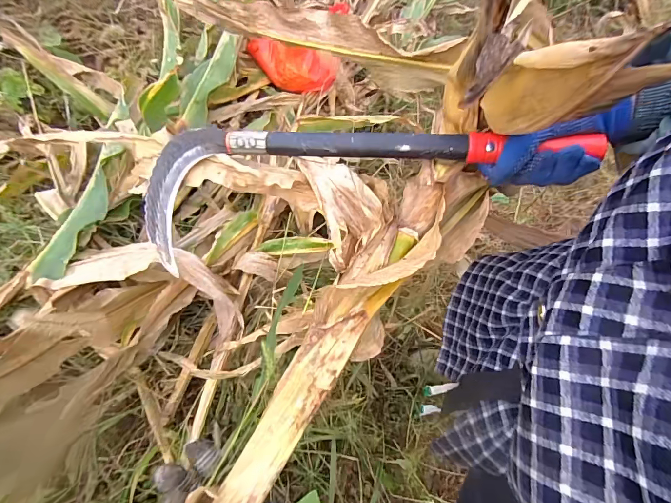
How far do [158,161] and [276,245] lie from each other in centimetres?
39.5

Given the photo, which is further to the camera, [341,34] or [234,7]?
[234,7]

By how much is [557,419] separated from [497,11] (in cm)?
28.8

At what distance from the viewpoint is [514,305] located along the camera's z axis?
14.83 inches

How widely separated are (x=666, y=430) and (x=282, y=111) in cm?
121.4

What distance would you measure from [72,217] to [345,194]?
59.3 centimetres

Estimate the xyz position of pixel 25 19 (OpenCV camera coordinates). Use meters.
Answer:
(-1.032, -0.771, 1.241)

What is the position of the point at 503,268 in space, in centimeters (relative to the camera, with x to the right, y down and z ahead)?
(19.3, 2.0, 43.0)

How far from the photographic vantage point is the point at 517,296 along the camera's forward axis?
0.38 m

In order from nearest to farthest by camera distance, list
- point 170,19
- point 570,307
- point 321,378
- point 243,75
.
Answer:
point 570,307
point 321,378
point 170,19
point 243,75

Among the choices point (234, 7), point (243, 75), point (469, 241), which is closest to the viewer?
point (469, 241)

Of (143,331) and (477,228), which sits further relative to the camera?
(143,331)

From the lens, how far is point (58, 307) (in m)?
0.63

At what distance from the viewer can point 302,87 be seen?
122.7 centimetres

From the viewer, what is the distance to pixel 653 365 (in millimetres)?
157

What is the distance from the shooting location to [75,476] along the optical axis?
60.6 cm

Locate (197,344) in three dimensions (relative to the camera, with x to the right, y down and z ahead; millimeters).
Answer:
(-261, 177, 708)

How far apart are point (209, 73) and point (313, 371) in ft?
3.18

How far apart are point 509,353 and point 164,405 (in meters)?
0.59

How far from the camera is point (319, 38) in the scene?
625 mm

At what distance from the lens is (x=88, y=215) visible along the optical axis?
0.70 metres

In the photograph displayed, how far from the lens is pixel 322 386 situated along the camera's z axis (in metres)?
0.28

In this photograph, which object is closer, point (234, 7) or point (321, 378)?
point (321, 378)
